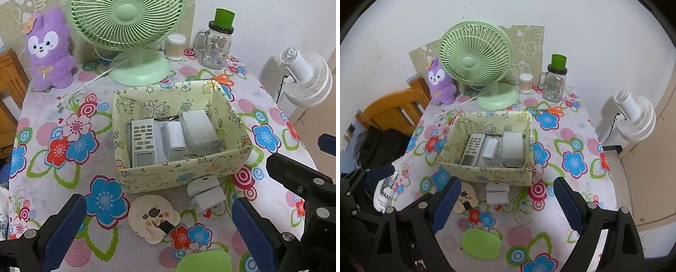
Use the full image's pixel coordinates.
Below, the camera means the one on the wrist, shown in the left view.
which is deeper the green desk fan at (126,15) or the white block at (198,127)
Comparing the green desk fan at (126,15) with the white block at (198,127), the object at greater depth is the white block.
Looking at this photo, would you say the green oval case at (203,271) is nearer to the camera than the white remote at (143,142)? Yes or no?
yes
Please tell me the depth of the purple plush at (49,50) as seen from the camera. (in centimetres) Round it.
The purple plush at (49,50) sits 34 cm from the camera.
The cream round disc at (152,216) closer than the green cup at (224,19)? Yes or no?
yes
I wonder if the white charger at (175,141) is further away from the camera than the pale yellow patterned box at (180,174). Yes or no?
yes
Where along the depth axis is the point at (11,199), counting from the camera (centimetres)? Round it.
Along the camera's viewing axis, the point at (11,199) is 25 cm out.
